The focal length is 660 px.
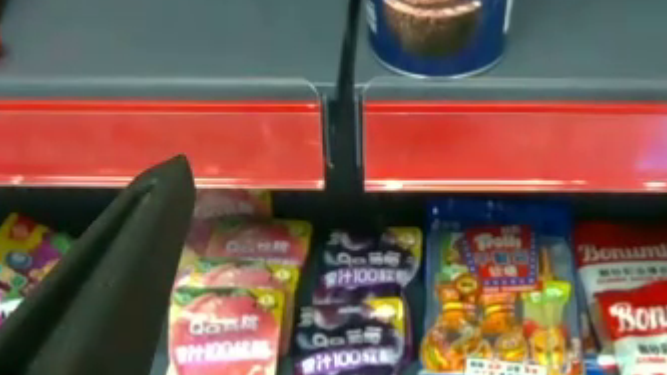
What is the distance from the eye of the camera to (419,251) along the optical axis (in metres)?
0.682

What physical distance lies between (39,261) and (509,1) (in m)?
0.637

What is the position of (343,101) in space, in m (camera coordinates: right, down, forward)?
(0.005, -0.038, 0.294)

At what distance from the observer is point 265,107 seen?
0.282 metres

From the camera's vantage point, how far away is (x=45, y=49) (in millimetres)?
322

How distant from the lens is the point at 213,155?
0.959ft

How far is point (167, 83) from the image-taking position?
29.4 centimetres

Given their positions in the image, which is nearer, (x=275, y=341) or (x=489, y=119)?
(x=489, y=119)

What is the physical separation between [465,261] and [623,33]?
38.1 cm

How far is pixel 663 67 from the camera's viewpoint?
27.6cm

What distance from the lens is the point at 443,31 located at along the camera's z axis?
26.4cm

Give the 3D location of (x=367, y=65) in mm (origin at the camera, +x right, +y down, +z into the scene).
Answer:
(16, -54, 291)

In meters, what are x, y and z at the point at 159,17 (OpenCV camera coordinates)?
(-0.084, -0.083, 0.334)

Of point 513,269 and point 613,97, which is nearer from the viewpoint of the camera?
point 613,97

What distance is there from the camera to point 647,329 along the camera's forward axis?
1.893ft

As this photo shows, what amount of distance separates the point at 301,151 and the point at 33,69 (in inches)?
5.13

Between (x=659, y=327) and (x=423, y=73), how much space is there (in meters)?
0.437

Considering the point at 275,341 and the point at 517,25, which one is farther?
the point at 275,341

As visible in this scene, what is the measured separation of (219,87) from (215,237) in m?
0.426

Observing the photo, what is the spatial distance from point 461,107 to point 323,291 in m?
0.413

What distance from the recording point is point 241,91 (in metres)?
0.287
